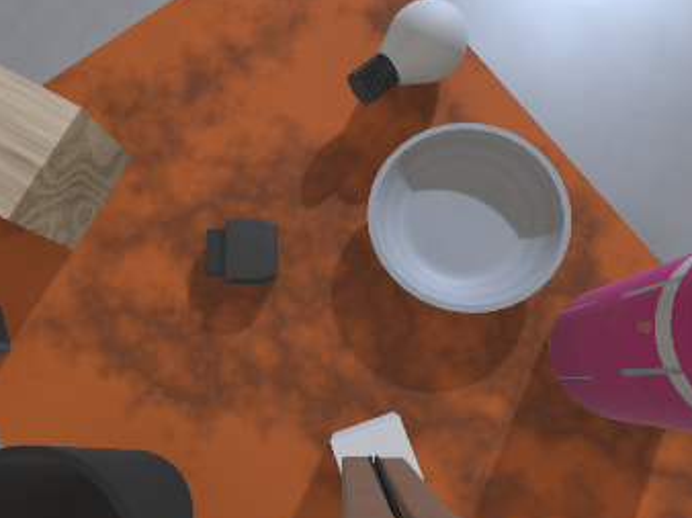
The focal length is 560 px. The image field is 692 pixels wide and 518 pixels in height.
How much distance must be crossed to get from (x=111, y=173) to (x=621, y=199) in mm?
231

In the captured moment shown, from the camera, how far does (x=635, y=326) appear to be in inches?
6.67

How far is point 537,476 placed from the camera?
0.234m

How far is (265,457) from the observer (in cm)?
23.6

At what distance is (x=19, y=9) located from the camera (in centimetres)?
97.5

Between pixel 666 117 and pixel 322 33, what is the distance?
162mm

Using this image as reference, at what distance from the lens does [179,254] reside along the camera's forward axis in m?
0.255

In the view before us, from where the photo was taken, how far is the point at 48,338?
0.247 meters

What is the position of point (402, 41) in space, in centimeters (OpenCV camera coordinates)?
(2.3, -9.3, 24.2)

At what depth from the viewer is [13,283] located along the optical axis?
253 mm

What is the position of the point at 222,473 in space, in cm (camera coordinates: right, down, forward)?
(-5.3, 9.1, 23.5)

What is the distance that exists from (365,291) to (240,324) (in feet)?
0.189

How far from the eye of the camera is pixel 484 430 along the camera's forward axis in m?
0.238
